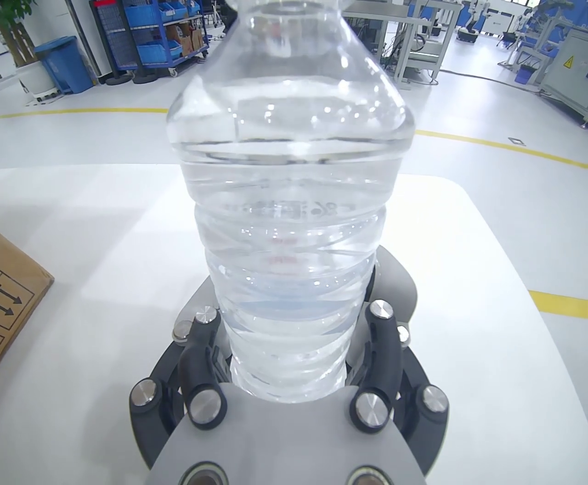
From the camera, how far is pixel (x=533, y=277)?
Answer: 0.90 meters
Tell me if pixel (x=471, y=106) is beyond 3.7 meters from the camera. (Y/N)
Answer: N
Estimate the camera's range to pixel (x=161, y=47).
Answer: 2.34 meters
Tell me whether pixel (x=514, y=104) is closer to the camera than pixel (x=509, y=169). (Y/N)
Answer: N
